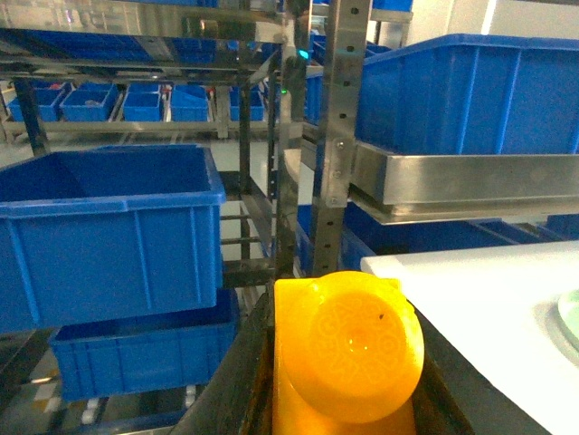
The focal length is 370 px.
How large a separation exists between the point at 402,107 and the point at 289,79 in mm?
195

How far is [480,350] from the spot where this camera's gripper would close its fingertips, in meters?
0.420

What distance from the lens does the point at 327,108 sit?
0.592 m

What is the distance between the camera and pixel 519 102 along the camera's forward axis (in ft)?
1.712

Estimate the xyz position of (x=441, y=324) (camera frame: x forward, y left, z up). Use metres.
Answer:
(0.477, -0.188, -0.130)

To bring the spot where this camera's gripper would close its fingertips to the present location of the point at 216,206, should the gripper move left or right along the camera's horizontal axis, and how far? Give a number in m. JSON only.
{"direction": "left", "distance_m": 0.116}

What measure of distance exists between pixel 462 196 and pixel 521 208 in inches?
4.68

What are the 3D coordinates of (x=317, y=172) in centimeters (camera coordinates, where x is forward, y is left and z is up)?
(64.9, -3.5, 9.4)

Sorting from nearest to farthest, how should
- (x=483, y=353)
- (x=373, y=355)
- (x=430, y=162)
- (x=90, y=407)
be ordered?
1. (x=373, y=355)
2. (x=483, y=353)
3. (x=430, y=162)
4. (x=90, y=407)

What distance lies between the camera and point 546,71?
50.9 cm

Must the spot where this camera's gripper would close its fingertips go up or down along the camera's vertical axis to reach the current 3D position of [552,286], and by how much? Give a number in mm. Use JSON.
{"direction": "down", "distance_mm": 72}

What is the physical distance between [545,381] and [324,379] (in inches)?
17.98

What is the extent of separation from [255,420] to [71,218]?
44.2 cm

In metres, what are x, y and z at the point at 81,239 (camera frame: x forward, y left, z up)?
(0.436, 0.260, -0.017)

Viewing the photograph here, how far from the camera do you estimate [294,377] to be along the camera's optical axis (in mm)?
66

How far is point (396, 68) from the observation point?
23.80 inches

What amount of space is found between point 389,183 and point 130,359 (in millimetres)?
728

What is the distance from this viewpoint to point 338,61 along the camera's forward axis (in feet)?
1.841

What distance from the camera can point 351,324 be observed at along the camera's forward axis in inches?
2.63

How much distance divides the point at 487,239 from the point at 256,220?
583 millimetres

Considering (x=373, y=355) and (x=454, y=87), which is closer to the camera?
(x=373, y=355)

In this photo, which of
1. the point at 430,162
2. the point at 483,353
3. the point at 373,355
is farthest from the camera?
the point at 430,162

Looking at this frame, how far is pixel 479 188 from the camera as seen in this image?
553 mm

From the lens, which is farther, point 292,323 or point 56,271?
point 56,271

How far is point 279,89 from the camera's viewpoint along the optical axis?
550 millimetres

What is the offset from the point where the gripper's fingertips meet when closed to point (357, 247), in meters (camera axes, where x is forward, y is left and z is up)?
(0.671, -0.117, -0.025)

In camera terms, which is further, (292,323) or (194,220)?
(194,220)
